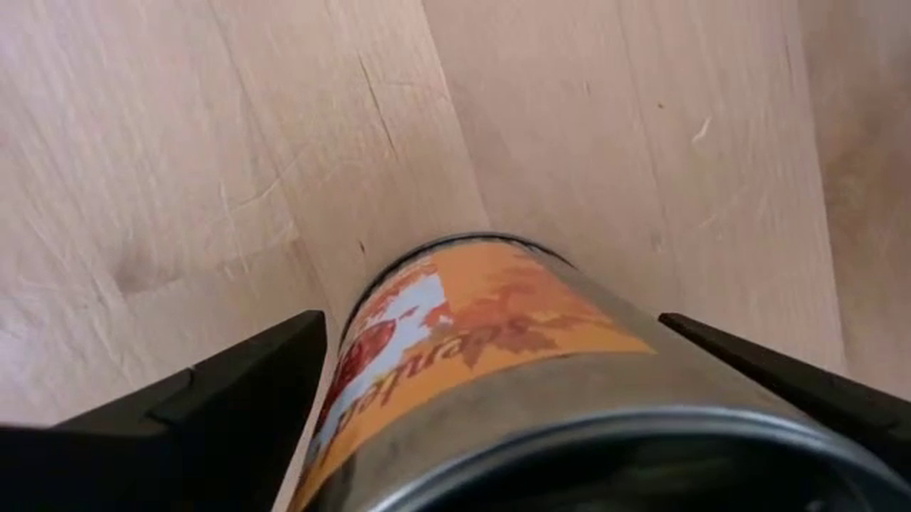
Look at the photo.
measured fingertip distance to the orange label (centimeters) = 3
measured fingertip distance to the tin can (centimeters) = 5
